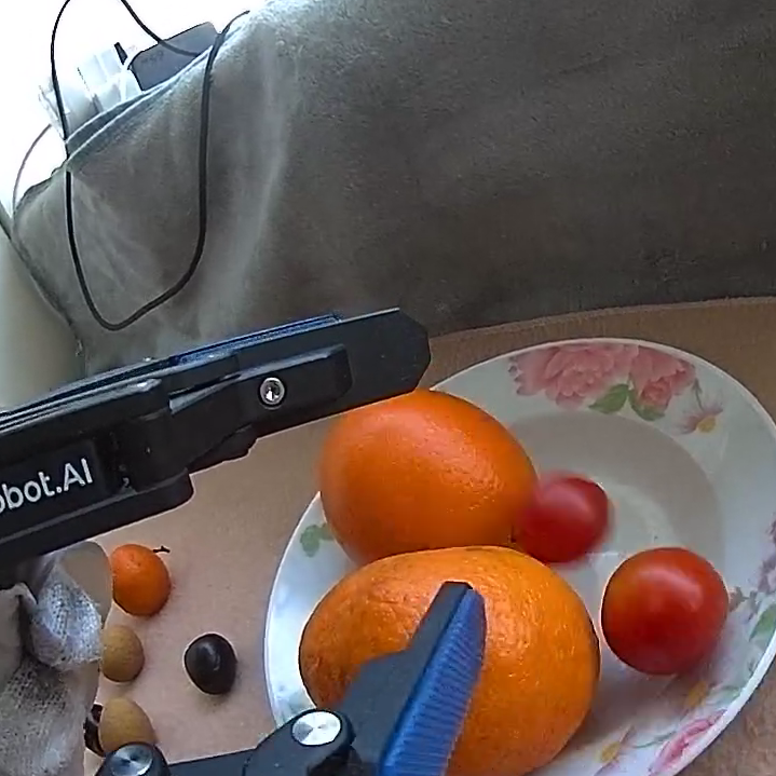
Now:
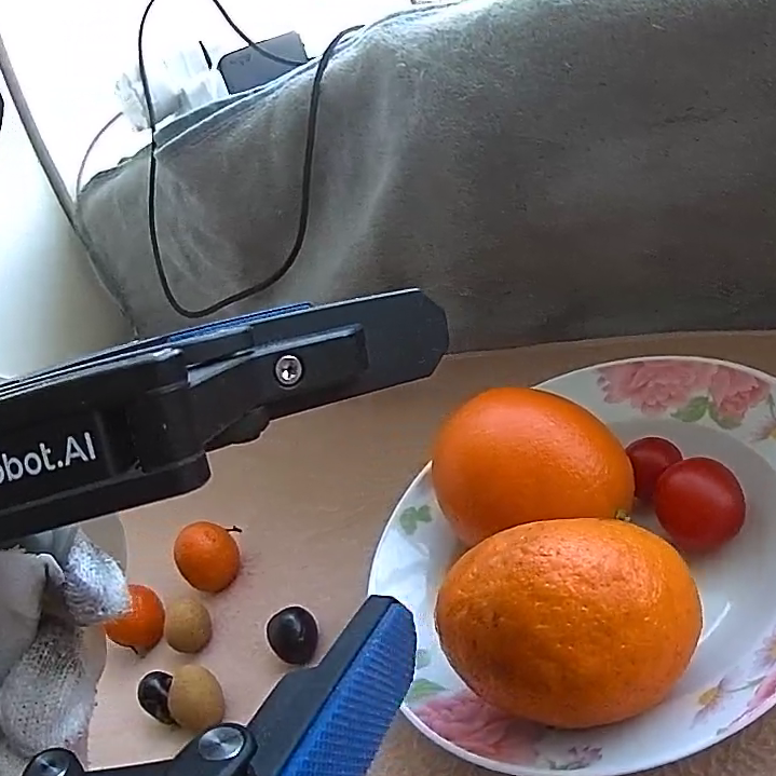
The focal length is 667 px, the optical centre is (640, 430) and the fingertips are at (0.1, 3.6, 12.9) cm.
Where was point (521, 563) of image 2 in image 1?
[366, 612]
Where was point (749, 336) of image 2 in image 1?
[685, 309]
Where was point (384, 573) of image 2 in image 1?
[282, 602]
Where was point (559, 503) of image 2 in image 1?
[439, 524]
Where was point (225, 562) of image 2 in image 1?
[152, 586]
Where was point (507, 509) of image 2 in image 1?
[383, 534]
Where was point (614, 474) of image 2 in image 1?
[507, 485]
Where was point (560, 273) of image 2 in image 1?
[470, 254]
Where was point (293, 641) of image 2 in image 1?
[209, 671]
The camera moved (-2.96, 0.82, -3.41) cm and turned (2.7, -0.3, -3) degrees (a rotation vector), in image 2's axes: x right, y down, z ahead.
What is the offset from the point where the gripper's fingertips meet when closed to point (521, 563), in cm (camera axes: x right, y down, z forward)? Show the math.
In image 1: (366, 612)
Lens distortion: too large to triangulate
Depth by eye ≈ 16.2 cm
Right of the camera = (x - centre x) × depth / focal length = (521 - 640) × 16.2 / 667 = -2.9 cm
Down from the camera = (y - centre y) × depth / focal length = (563 - 430) × 16.2 / 667 = 3.2 cm
From the fingertips = (right, down, depth) - fingertips = (-2.9, 3.2, 16.2) - (0.1, 3.6, 12.9) = (-3.0, -0.4, 3.3) cm
Is that point where the fingertips would close? no
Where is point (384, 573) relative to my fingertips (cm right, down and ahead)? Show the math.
In image 1: (282, 602)
Lens distortion: too large to triangulate
Depth by eye ≈ 23.5 cm
Right of the camera ≈ -9.7 cm
Down from the camera ≈ 5.4 cm
From the fingertips = (right, down, depth) - fingertips = (-9.7, 5.4, 23.5) - (0.1, 3.6, 12.9) = (-9.8, 1.8, 10.6) cm
Is that point where the fingertips would close? no
